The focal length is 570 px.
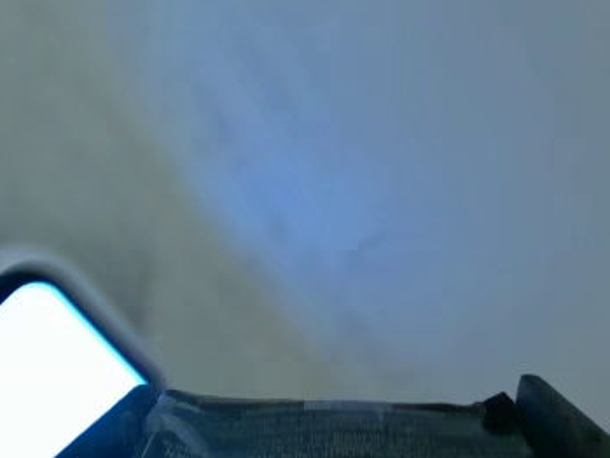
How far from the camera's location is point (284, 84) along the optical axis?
191 millimetres

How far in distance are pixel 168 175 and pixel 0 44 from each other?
67mm

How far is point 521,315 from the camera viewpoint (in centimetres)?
23.6

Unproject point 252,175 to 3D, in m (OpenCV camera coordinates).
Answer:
(-0.019, -0.019, 0.206)

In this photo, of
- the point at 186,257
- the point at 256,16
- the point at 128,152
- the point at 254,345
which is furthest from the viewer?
the point at 254,345

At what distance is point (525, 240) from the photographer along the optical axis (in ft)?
0.718

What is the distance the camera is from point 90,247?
0.220 metres

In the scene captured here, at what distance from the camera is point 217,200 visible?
0.692ft

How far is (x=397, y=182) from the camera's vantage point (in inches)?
8.17

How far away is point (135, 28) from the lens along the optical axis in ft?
0.600

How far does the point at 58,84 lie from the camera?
0.627 ft

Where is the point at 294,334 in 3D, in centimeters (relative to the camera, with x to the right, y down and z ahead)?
(-0.4, 4.5, 24.1)

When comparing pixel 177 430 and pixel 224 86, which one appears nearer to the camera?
pixel 177 430

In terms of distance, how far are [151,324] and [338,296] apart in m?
0.079

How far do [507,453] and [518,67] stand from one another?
0.149 metres

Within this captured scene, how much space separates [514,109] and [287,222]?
0.091 metres

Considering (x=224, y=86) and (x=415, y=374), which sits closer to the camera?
(x=224, y=86)

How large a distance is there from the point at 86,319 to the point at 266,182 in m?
0.076

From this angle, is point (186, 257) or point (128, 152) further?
point (186, 257)

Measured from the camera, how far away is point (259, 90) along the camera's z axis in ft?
0.629

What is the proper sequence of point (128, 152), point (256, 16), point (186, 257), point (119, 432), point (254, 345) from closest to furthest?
point (119, 432), point (256, 16), point (128, 152), point (186, 257), point (254, 345)

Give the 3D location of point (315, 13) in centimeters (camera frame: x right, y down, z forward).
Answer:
(0.3, -6.9, 18.0)

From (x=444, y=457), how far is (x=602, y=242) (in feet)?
0.590
